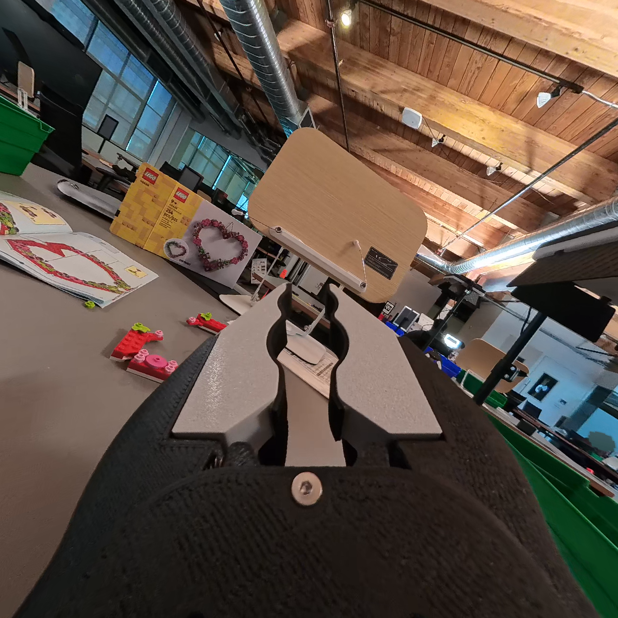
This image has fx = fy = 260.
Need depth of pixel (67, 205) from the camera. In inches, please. 18.1 inches
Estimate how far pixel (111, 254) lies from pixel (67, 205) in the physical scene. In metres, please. 0.206 metres
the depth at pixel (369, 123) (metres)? 4.358 metres
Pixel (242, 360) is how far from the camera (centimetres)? 8.5 centimetres
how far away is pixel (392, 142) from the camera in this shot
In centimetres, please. 427.9 centimetres
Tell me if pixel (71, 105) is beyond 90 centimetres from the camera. yes
